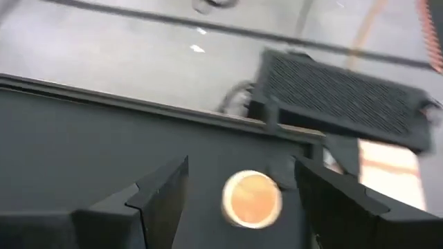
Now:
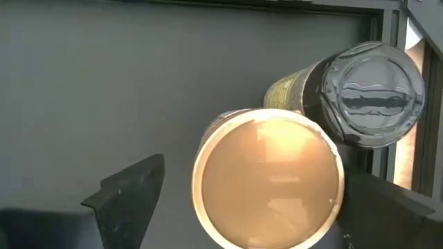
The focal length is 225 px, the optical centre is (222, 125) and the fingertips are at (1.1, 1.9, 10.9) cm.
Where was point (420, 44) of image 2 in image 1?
[336, 164]
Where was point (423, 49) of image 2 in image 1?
[339, 167]
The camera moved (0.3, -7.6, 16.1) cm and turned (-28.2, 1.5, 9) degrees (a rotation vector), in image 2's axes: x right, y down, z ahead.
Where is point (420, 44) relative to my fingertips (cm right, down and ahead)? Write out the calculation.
Match in image 1: (336, 164)
Lens distortion: small
Corrected for the turn = (336, 164) rotated by (28.2, -1.5, -9) degrees = (331, 32)
Disparity in x = 331 - 420 = -89 px
Pixels from centre = 331 - 222 = 109 px
Depth = (focal length * move right - pixels from centre * move ahead) / disparity = (225 * 0.3 - 109 * 16.1) / (-89) = (67.5 - 1754.9) / (-89) = -1687.4 / (-89) = 19.0 cm
Right of the camera ≈ 17.0 cm
Down from the camera ≈ -6.9 cm
Offset = (right, down, depth) - fingertips = (17.0, -6.9, 19.0) - (1.1, 1.9, 10.9) = (15.9, -8.8, 8.1) cm
Between the fingers? no
